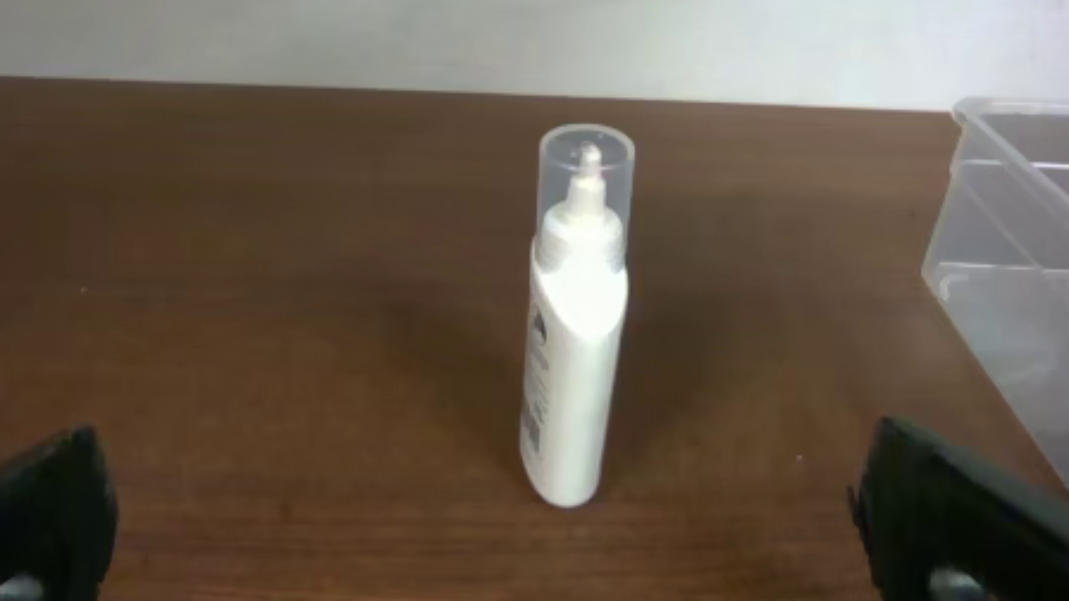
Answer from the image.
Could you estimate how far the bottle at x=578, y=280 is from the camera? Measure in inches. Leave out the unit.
9.6

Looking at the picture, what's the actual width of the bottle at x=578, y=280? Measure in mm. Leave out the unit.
30

